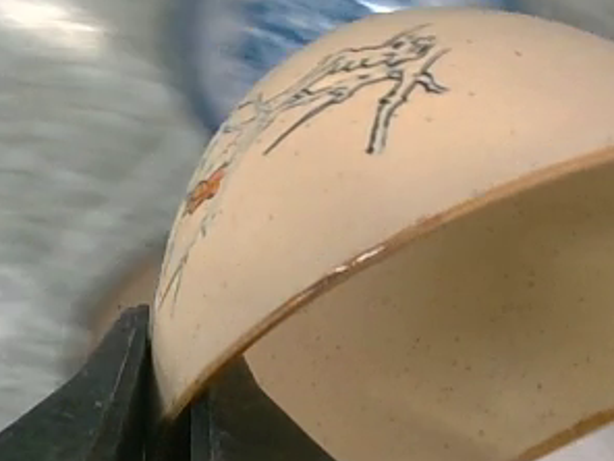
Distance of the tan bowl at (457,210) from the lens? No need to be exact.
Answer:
9 cm
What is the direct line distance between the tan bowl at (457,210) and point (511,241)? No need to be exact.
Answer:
9 cm
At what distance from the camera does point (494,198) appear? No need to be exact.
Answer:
9 cm
